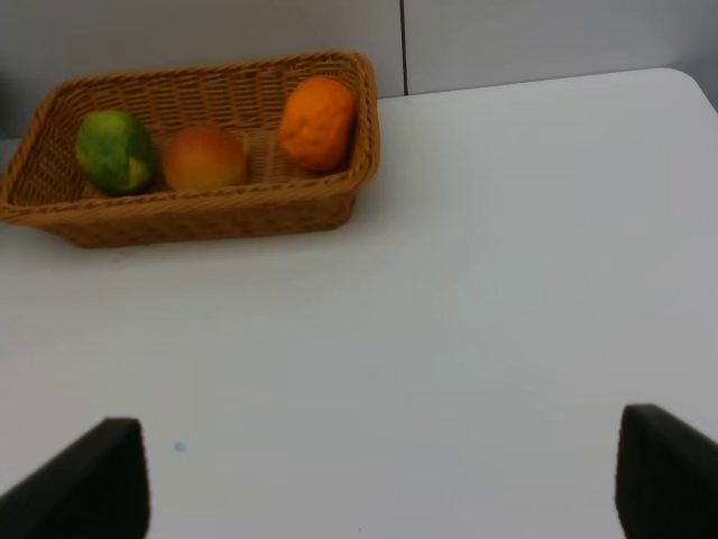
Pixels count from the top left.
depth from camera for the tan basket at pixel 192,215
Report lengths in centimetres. About 51.1 centimetres.
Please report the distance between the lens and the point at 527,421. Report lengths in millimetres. The depth is 413 millimetres.
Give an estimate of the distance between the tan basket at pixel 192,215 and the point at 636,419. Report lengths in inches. Around 17.3 inches, point to point.
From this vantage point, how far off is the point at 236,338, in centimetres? Around 48.3 centimetres.
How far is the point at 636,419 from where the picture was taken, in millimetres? Looks like 112 millimetres.
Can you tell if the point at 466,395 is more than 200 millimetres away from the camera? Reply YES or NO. YES
